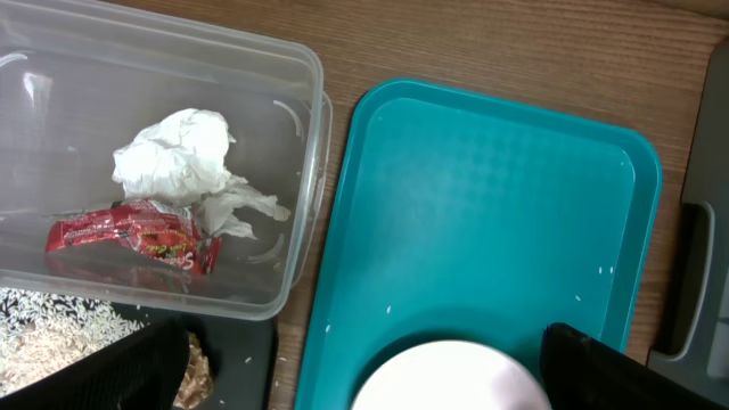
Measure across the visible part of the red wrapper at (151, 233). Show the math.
Physical span: about 12.8 cm
Edges: (58, 220), (220, 243)
Span in the image = sqrt((220 - 58)^2 + (243 - 220)^2) = 164 px
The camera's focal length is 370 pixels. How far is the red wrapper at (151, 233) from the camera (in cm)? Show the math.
Depth = focal length * physical span / span in the image = 370 * 12.8 / 164 = 28.9 cm
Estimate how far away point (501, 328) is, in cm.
36.2
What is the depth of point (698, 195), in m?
0.356
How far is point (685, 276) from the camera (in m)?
0.368
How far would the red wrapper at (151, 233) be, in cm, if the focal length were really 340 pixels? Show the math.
Depth = focal length * physical span / span in the image = 340 * 12.8 / 164 = 26.5 cm
